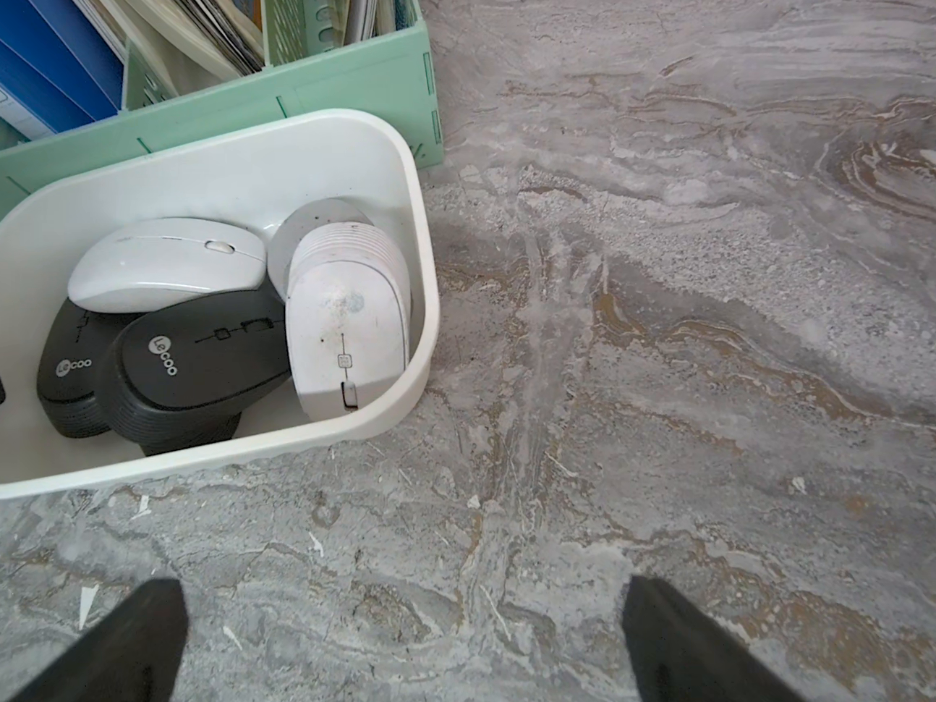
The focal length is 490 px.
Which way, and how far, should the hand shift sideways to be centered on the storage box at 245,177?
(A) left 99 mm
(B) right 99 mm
(A) left 99 mm
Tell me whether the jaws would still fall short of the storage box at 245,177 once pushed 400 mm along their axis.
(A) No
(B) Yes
(A) No
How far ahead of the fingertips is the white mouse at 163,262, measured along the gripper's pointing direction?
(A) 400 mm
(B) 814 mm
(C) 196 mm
(C) 196 mm
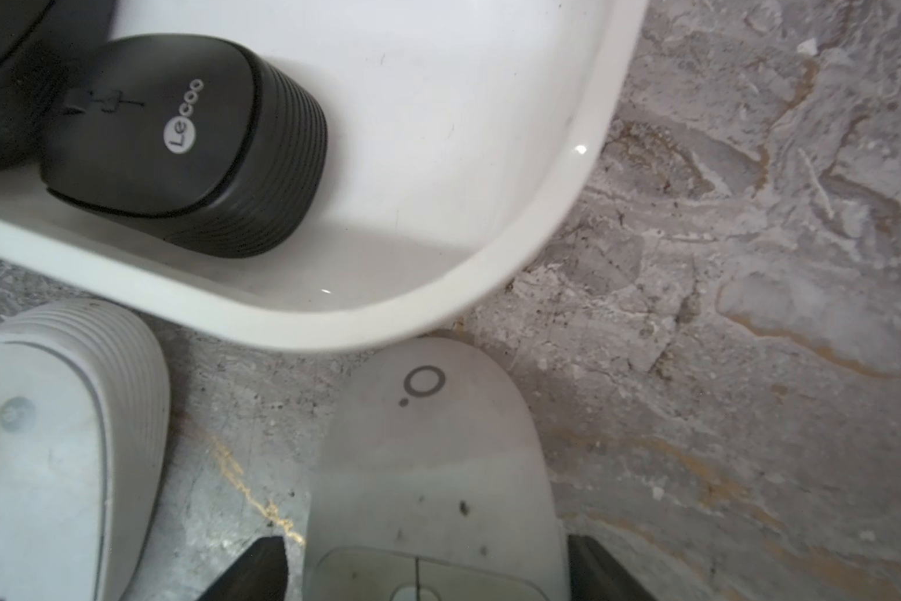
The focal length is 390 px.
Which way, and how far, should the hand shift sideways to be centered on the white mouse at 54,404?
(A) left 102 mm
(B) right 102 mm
(A) left 102 mm
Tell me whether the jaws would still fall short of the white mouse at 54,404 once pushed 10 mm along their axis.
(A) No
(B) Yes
(B) Yes
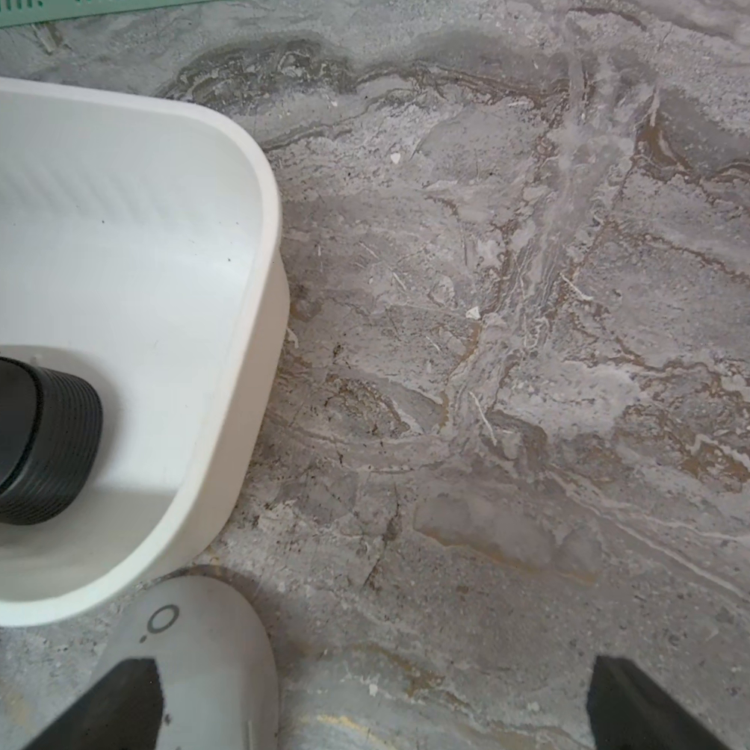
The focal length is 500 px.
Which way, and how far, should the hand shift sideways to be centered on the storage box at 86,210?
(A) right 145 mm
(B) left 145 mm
(B) left 145 mm
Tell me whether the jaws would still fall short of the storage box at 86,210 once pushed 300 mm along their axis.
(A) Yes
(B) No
(B) No
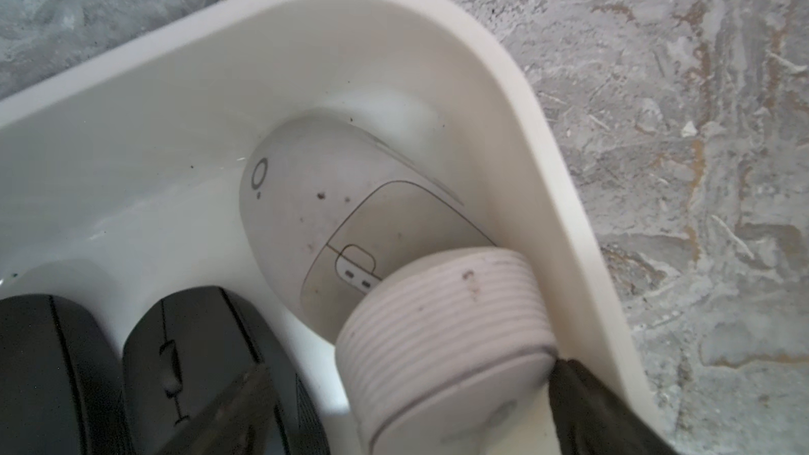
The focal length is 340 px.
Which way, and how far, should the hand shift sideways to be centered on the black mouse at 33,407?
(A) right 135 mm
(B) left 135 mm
(B) left 135 mm
